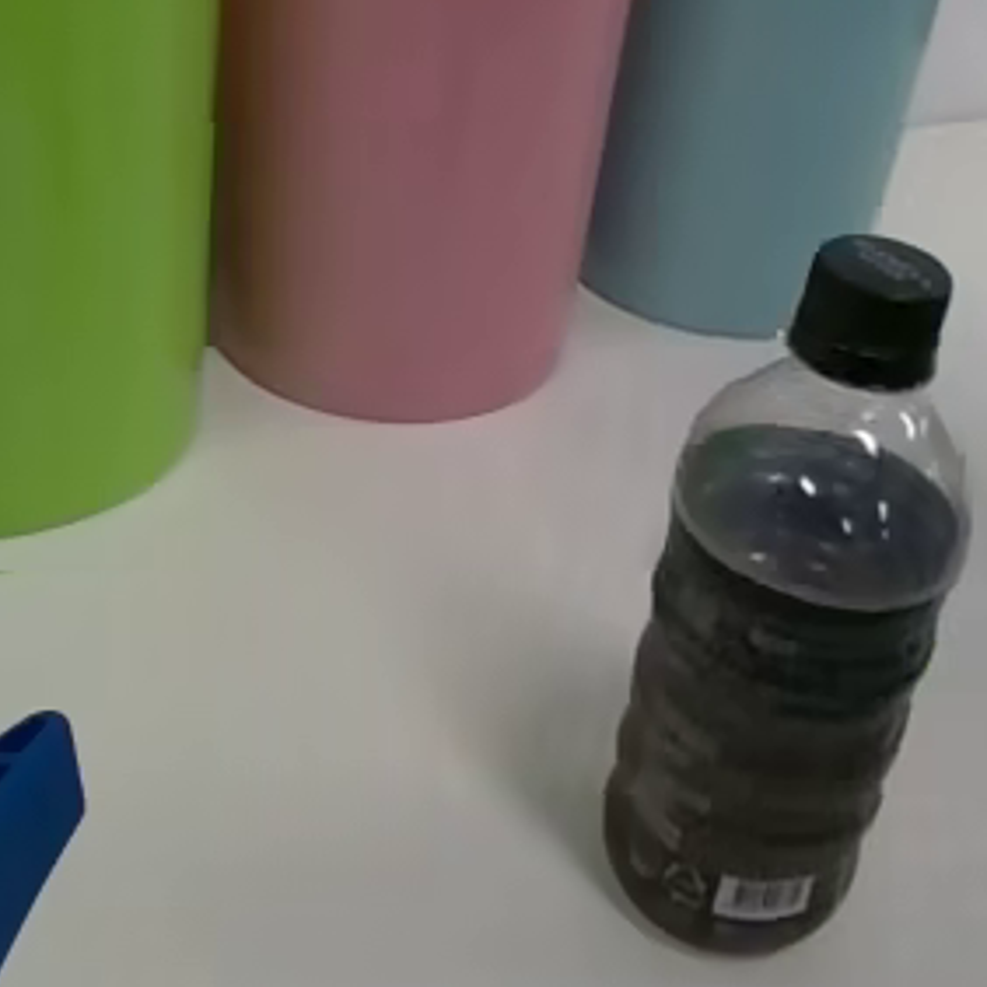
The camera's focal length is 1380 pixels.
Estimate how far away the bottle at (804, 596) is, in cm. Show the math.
Actual size: about 6.5 cm
Edge pixels: (654, 563), (934, 626)
Size in pixels = sqrt((934 - 654)^2 + (626 - 563)^2) = 287 px
Distance from the camera = focal length * actual size / size in pixels = 1380 * 6.5 / 287 = 31.3 cm
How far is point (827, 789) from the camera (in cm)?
32.0
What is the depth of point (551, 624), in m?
0.453
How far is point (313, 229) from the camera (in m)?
0.501
